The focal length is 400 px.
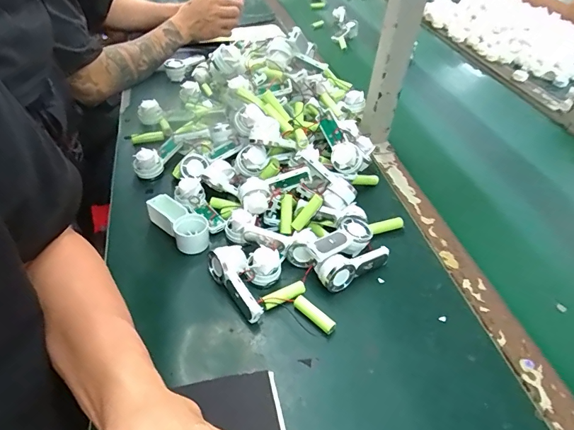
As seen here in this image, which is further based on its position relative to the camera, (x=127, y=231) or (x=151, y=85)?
(x=151, y=85)

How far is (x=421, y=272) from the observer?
497mm

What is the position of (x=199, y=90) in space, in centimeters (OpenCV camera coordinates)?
(-17.3, -24.6, 79.3)

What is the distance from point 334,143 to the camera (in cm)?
57.2

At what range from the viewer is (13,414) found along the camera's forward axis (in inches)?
10.71

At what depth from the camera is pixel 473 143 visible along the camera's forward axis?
0.864 metres

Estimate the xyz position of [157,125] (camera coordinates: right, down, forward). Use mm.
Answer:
(-231, -160, 718)

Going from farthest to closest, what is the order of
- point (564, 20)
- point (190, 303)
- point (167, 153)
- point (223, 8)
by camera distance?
point (564, 20) > point (223, 8) > point (167, 153) > point (190, 303)

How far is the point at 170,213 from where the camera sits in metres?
0.500

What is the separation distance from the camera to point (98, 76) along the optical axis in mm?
768

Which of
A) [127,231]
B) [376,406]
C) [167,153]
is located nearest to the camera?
[376,406]

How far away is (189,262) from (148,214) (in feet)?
0.324

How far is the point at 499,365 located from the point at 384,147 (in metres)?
0.407

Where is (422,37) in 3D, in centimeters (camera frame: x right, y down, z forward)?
(42.5, -56.0, 126.7)

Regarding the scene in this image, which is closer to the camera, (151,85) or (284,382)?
(284,382)

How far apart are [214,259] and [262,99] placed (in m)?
0.252

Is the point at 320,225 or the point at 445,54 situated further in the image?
the point at 445,54

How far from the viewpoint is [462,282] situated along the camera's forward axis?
0.490 meters

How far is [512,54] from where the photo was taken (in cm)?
106.1

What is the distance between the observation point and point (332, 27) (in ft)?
4.362

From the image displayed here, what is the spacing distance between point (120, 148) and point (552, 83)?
0.957 metres

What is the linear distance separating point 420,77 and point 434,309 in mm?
832

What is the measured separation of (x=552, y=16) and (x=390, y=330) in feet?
4.046
